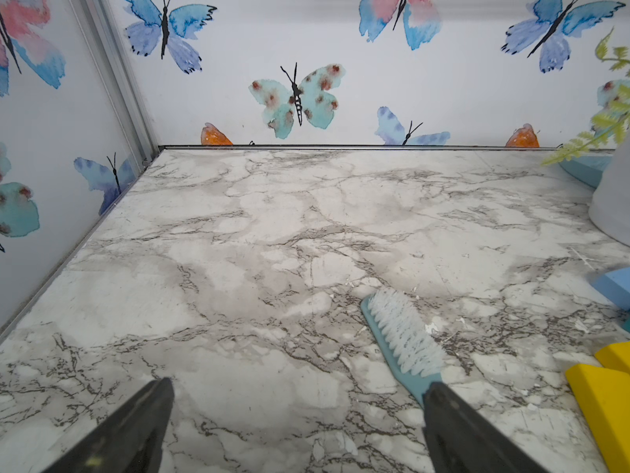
In the left-right direction, how far is the pale-teal brush at 402,335 from the fingers?
A) 0.081 m to the right
B) 0.081 m to the left
A) 0.081 m to the right
Would the hand remain short of the pale-teal brush at 402,335 following a 0.1 m forward move along its axis?
A) Yes
B) No
B) No
